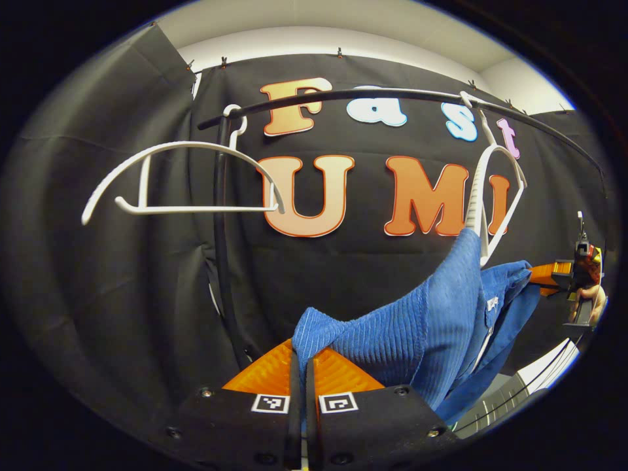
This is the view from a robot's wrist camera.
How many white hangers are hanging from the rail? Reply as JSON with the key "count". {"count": 2}
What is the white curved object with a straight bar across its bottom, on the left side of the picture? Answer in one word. Hanger
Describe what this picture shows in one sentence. A gripper with orange fingers holds part of a blue ribbed garment that hangs partly on a white hanger from a black rail, in front of a black backdrop with large decorative letters.
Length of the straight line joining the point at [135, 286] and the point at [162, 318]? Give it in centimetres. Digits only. 15.9
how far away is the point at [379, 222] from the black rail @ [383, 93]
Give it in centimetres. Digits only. 52.6
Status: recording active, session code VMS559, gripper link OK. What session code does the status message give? The session code is VMS559.
